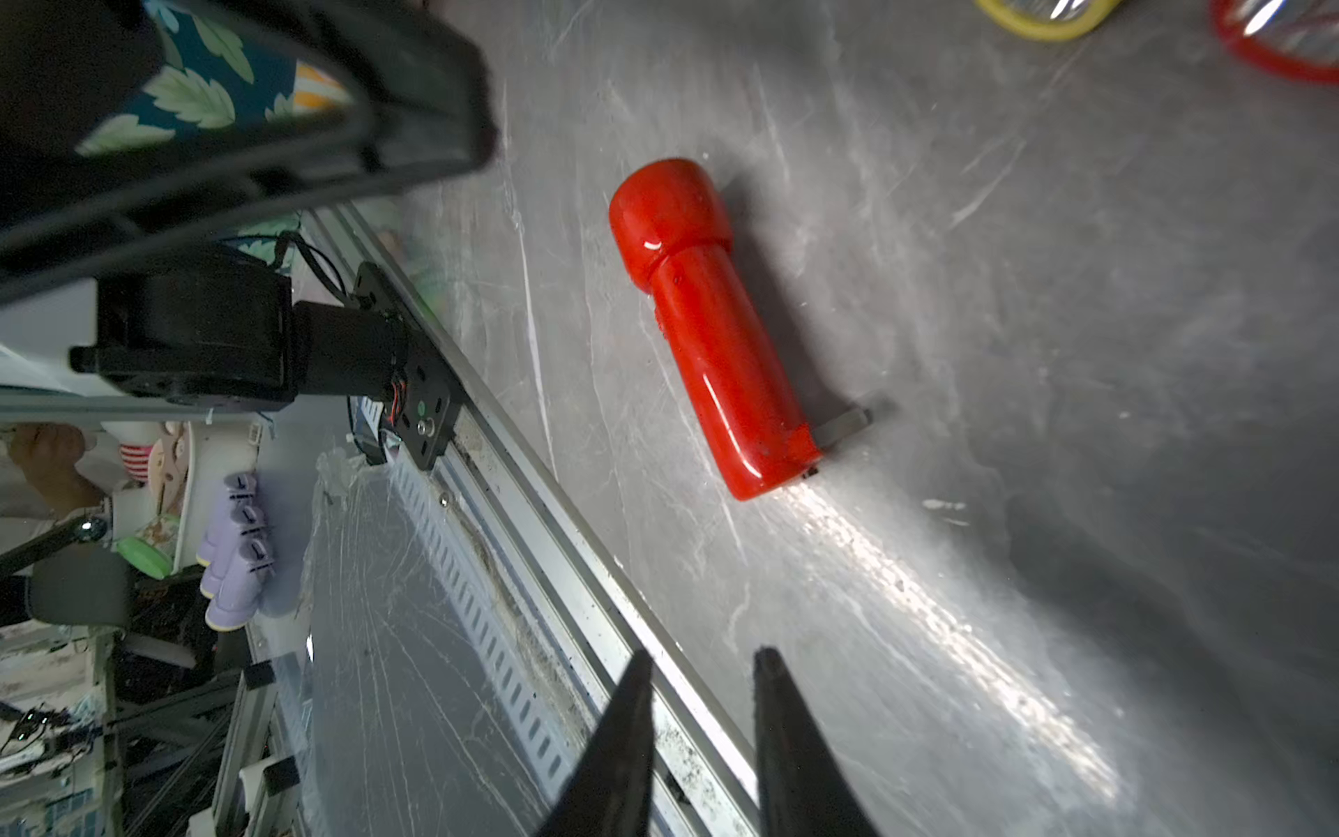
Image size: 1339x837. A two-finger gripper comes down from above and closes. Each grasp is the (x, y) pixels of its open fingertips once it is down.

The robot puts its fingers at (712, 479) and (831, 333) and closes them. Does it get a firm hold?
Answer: Yes

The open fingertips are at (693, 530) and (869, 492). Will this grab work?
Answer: No

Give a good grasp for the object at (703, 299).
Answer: [[665, 387], [813, 263]]

